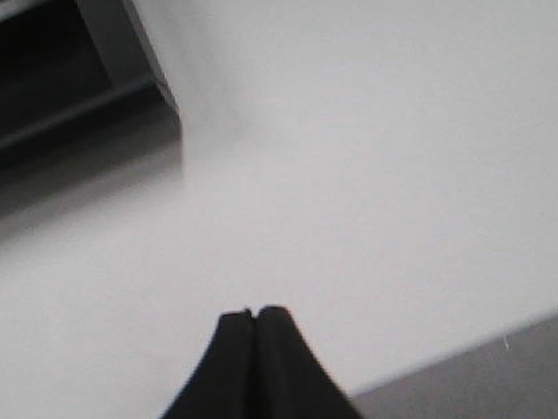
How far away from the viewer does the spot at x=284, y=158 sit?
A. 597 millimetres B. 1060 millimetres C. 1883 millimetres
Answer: A. 597 millimetres
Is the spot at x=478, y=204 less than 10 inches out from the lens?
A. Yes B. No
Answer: B. No
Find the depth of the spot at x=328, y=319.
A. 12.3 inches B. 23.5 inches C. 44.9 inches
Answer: B. 23.5 inches
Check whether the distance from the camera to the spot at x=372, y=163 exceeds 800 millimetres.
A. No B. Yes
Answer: A. No
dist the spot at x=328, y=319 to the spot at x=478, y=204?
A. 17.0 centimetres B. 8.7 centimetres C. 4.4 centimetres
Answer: A. 17.0 centimetres
